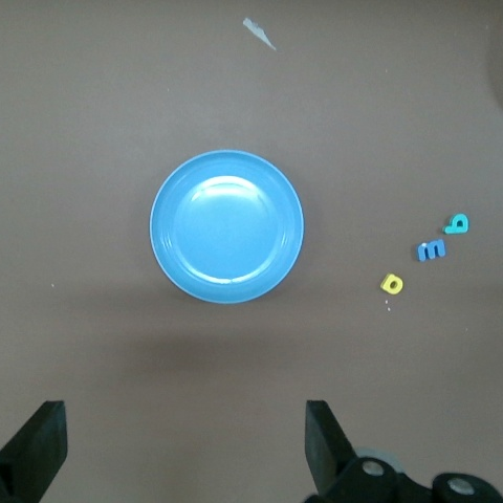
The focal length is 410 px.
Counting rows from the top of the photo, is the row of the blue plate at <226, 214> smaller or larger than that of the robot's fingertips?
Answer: smaller
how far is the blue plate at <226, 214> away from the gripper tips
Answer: 393 millimeters
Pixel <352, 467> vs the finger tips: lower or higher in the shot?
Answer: lower
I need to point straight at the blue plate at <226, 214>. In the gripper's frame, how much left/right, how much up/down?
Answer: 28 millimeters to the right, 84 millimeters up
